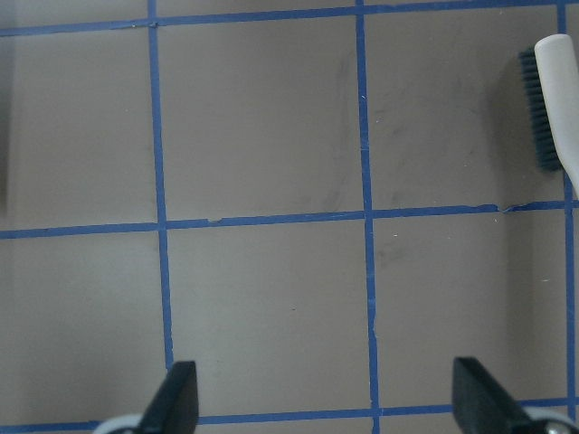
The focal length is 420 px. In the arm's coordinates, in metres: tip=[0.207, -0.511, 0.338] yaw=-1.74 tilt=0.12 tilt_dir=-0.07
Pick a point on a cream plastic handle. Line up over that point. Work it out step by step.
Cream plastic handle: at (554, 50)
Going straight down, the gripper lands at: (306, 272)
Gap right in the picture ≈ 0.261 m
Gap up in the picture ≈ 0.236 m
Picture right, in the arm's axes = (cos(yaw), sin(yaw)) = (cos(-1.74), sin(-1.74)) = (-0.168, -0.986)
Picture up, in the arm's axes = (-sin(yaw), cos(yaw)) = (0.986, -0.168)
Move = gap right × picture right + gap up × picture up = 0.261 × (-0.168, -0.986) + 0.236 × (0.986, -0.168) = (0.189, -0.297) m
New position = tip + move = (0.207, -0.511) + (0.189, -0.297) = (0.396, -0.808) m
Distance to move = √(0.189² + (-0.297)²) = 0.352 m
Lined up before the move (within 0.02 m)? 0.352 ≥ 0.02, so no
